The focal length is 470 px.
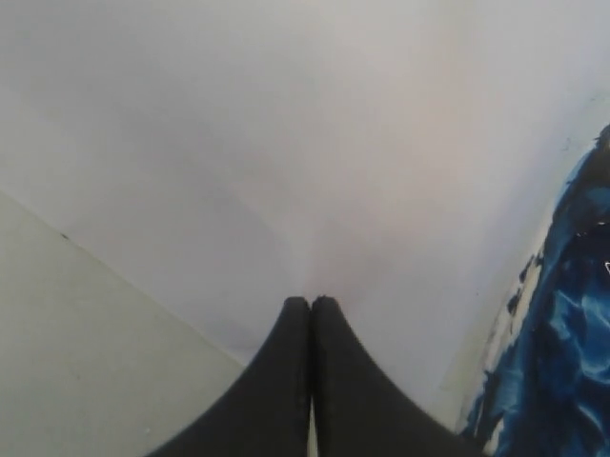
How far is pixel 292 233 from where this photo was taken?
13.6cm

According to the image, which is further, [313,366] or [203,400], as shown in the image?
[203,400]

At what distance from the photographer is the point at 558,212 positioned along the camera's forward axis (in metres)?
0.154

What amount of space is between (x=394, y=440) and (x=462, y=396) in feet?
0.329

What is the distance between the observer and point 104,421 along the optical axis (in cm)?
11.1

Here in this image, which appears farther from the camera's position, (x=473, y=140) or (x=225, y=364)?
(x=473, y=140)

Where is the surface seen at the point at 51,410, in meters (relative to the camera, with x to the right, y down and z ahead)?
(-0.057, 0.046, 0.107)

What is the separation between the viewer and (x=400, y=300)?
0.481 ft

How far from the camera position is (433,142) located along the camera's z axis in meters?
0.160

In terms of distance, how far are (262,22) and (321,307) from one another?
8.7 centimetres

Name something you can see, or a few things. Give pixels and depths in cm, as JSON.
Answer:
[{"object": "paper", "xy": [315, 162], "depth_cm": 14.2}]

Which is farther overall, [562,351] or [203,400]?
[562,351]

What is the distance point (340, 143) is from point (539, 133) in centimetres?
8.6

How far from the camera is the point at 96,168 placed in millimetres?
118

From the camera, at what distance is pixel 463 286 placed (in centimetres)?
15.6

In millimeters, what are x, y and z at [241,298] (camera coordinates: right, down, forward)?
(-17, 25, 128)

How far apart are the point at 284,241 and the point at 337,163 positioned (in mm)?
30

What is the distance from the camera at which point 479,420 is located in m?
0.131
